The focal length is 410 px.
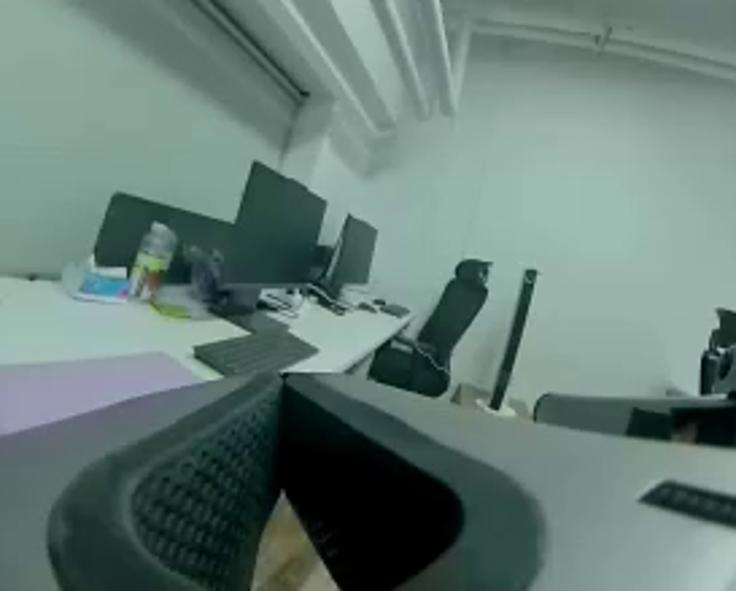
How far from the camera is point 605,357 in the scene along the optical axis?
2.558 m

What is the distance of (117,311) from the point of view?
2.650 ft

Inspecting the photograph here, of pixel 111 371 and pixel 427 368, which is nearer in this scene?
pixel 111 371

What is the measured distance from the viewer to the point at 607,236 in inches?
100.30

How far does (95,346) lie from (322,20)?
1.587m

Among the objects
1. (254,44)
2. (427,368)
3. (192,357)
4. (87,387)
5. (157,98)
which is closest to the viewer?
(87,387)

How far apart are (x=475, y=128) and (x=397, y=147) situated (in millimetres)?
575

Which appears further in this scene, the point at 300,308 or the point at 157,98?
the point at 300,308

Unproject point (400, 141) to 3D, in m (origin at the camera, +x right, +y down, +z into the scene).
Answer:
(0.263, -1.097, 2.837)

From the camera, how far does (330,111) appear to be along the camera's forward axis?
6.478 ft

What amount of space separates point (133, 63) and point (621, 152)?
2907 millimetres

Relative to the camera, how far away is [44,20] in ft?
2.122

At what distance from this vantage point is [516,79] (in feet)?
8.682

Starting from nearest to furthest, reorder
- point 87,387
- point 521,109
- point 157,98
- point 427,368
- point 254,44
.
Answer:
point 87,387 < point 157,98 < point 254,44 < point 427,368 < point 521,109

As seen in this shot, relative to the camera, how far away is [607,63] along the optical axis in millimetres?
2499

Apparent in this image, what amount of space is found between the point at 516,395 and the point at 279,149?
82.01 inches

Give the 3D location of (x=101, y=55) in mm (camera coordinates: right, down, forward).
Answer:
(-750, -651, 848)

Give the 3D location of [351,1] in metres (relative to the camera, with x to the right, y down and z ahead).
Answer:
(-0.025, -1.303, 1.518)

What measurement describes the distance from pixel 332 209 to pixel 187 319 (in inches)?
62.73

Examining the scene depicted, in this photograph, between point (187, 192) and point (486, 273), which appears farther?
point (486, 273)

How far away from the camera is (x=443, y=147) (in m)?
2.772

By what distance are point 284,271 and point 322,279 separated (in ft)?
2.931

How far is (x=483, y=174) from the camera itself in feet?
8.903
